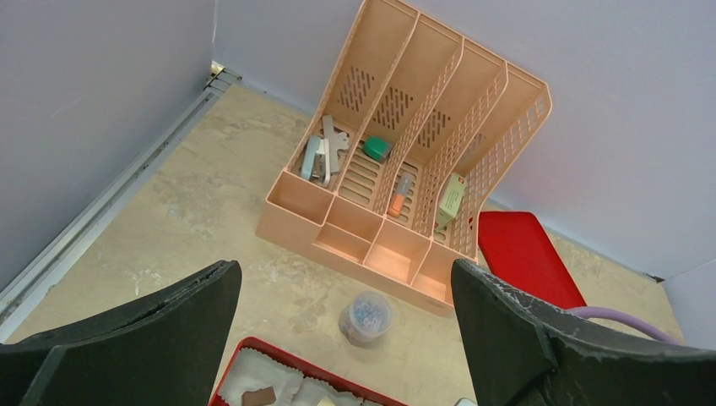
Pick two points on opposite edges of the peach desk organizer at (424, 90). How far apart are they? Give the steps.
Actual size ≈ 40.2 cm
Edge pixels: (348, 275), (465, 38)
Apparent size = sqrt((465 - 348)^2 + (275 - 38)^2) = 264 px
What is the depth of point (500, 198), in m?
0.827
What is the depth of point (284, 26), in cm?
64.3
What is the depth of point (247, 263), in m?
0.510
